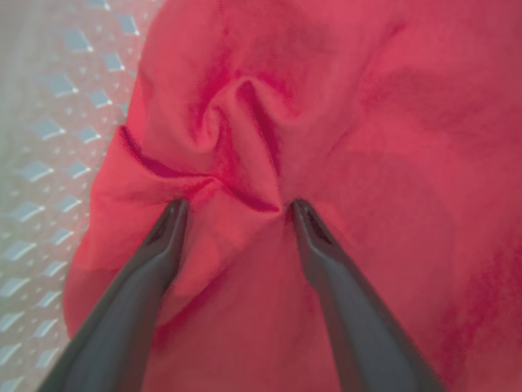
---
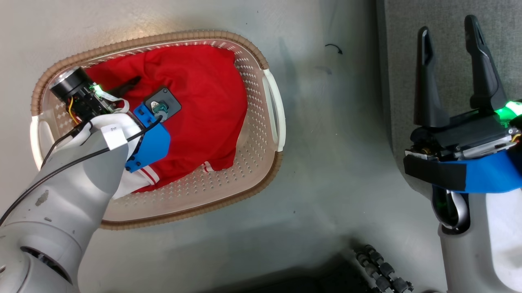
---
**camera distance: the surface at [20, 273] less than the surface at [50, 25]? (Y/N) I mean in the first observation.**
N.

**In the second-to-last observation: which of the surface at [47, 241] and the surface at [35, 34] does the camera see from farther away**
surface at [47, 241]

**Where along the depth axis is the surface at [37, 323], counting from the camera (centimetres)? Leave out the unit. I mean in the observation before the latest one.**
9.7

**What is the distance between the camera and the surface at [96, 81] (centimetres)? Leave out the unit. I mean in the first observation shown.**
8.5

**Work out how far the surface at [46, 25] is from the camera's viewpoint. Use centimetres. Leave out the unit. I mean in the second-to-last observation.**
6.4

